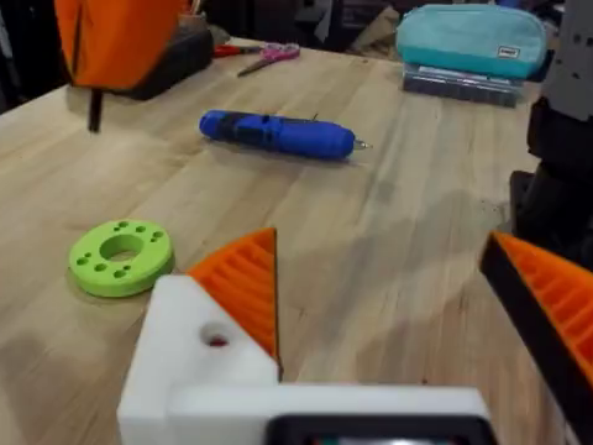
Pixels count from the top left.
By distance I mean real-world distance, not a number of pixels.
Measured point to point, pixel [513, 289] and pixel [329, 255] are 26.4 cm apart.
Of pixel [329, 255] and pixel [435, 92], the camera is farther from pixel [435, 92].
Pixel [105, 76] sits 14.2 cm from the camera.
The camera sees pixel [567, 376] at a depth of 16.7 cm.
The photo places pixel [513, 289] at a depth of 17.6 cm.
